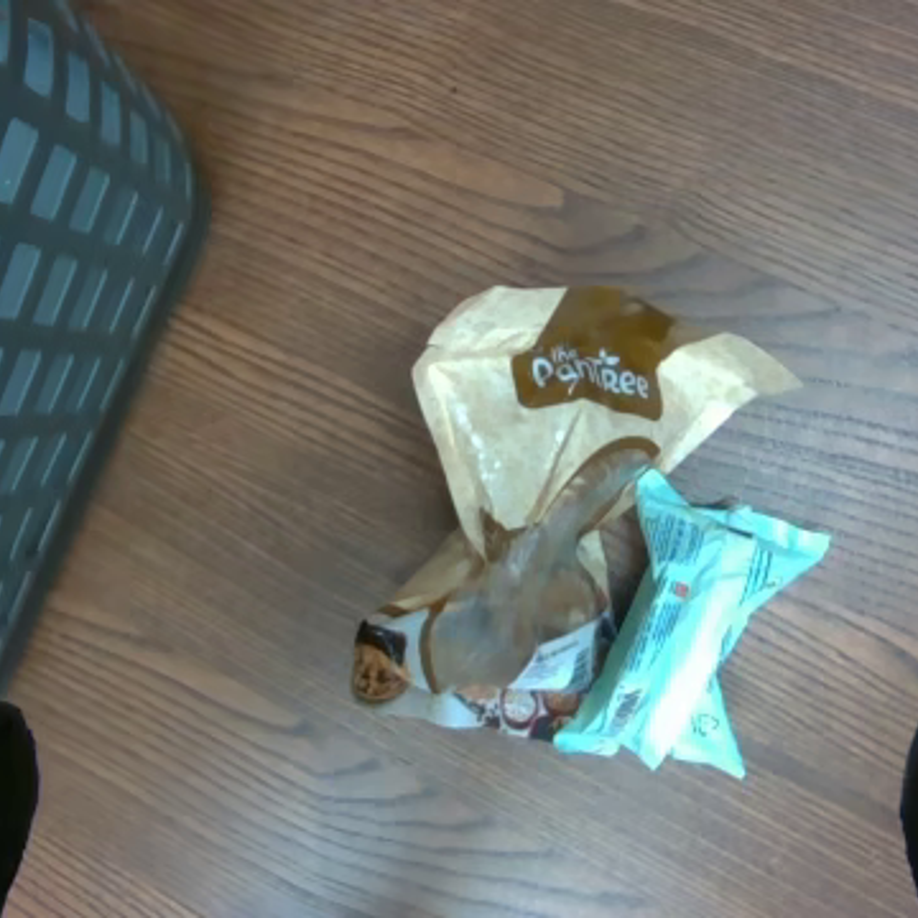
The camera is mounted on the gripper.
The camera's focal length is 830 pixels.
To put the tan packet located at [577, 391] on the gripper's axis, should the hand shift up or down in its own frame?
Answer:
It's down in the gripper's frame.
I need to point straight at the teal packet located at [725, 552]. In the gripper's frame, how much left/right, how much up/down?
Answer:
Shift 10.7 centimetres right and 10.7 centimetres down.
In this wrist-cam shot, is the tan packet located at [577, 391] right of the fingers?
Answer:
Yes
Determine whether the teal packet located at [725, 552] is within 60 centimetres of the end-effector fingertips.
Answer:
Yes
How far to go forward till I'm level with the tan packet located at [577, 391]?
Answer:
Something like 22.2 centimetres.
